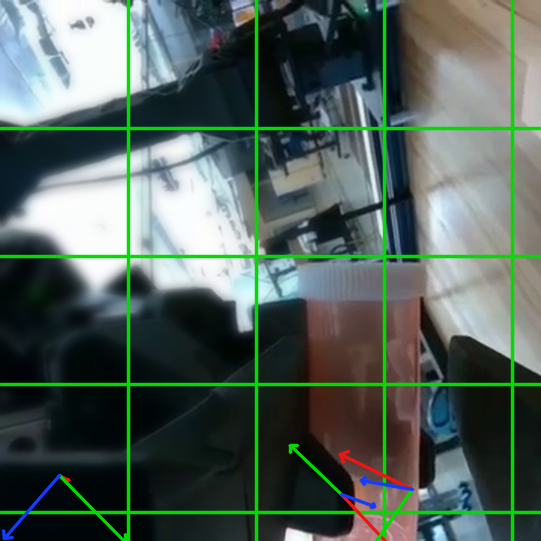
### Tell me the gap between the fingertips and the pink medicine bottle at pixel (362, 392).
Roughly 0.013 m.

